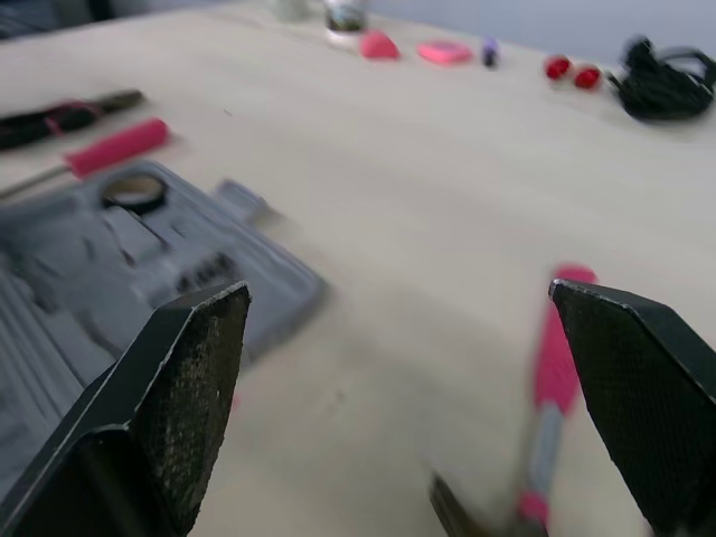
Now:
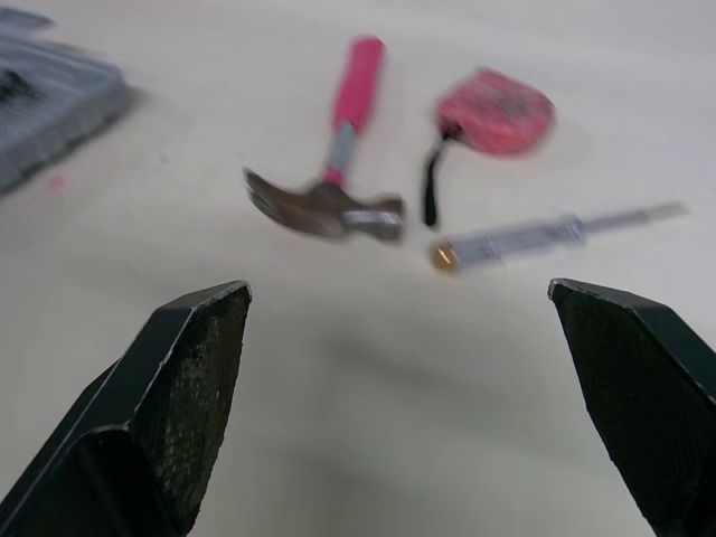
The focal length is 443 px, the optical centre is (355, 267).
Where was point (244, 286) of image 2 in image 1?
on the gripper
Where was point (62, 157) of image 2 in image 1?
[247, 368]
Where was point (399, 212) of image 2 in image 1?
out of view
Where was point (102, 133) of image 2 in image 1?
[289, 343]
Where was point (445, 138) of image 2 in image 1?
hidden
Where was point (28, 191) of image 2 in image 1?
hidden
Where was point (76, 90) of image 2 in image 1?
[275, 281]
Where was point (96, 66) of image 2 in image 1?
[299, 262]
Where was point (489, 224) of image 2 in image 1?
out of view
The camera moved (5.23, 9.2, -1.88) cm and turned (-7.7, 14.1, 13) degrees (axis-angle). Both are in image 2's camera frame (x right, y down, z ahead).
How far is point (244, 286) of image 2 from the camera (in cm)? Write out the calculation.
Match in image 1: it moves with the camera, so can't triangulate
Depth by eye ≈ 9.8 cm
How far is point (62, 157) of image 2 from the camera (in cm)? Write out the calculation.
Match in image 1: (247, 368)
Lens distortion: small
With the camera's turn undone = (247, 368) rotated by (7.7, -14.1, -13) degrees = (149, 349)
Parallax in y = 349 − 157 = 192 px
Pixels from centre = 349 − 267 = 82 px
Depth = (focal length × move down − pixels from centre × move ahead) ÷ parallax = (443 × 9.2 − 82 × (-1.88)) ÷ 192 = (4075.6 − (-154.16)) ÷ 192 = 4229.76 ÷ 192 = 22.0 cm
